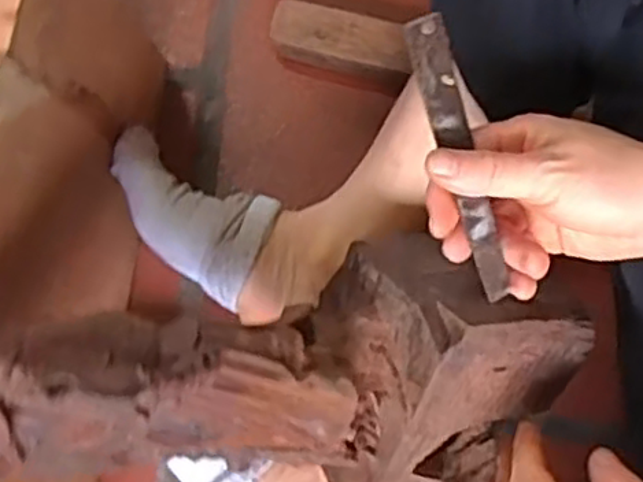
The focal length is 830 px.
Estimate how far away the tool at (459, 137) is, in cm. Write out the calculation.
Edges: (419, 17), (494, 302)
Real span across the line of sight ≈ 14.5 cm
Apparent span = √((494 - 419)² + (302 - 17)²) = 295 px
Distance from the camera = focal length · real span / apparent span = 830 · 14.5 / 295 = 40.8 cm
